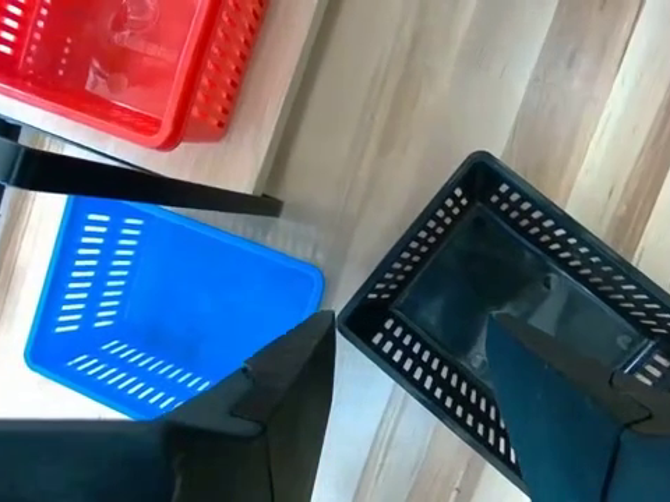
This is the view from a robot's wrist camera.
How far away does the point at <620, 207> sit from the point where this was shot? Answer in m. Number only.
0.241
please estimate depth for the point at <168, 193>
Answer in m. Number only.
0.178
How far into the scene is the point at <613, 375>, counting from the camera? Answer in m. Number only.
0.069
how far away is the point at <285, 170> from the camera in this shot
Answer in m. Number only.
0.293
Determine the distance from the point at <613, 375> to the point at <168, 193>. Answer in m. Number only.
0.159
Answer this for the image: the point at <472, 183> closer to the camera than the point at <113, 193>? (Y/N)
N
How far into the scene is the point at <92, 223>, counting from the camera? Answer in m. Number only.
0.282
